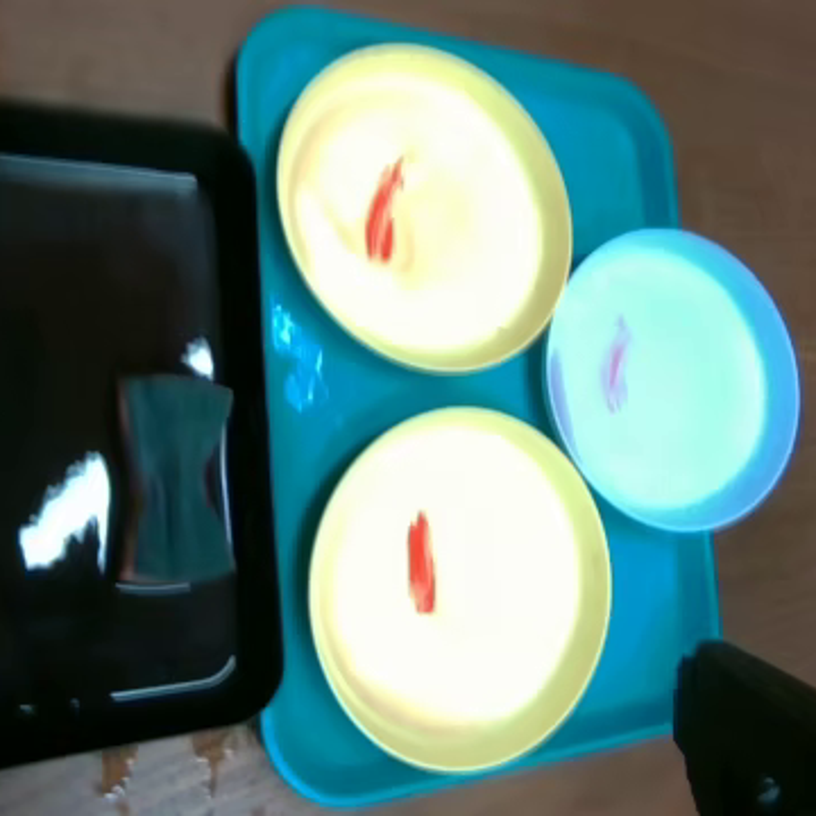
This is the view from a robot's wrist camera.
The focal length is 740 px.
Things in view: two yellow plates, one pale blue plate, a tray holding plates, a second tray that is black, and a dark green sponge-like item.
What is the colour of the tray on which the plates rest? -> Blue
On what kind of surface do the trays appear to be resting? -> A brown wooden surface
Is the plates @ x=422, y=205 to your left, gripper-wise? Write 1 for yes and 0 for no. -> 0
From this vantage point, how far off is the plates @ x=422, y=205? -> approximately 424 mm
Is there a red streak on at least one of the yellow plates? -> Yes, there is.
